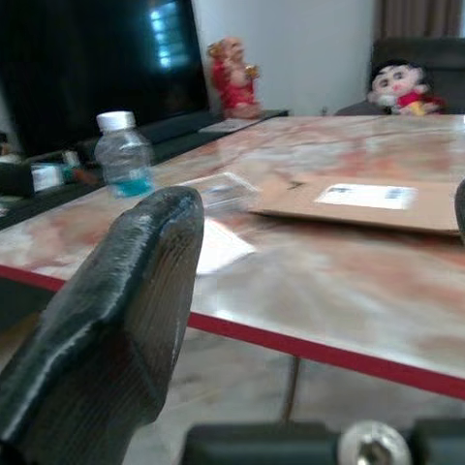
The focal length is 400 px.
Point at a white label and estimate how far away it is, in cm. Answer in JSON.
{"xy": [394, 198], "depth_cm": 43.9}
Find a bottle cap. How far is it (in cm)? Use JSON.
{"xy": [110, 121], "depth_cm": 48.6}
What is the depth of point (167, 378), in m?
0.072
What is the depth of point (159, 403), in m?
0.070
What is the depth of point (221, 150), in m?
0.802
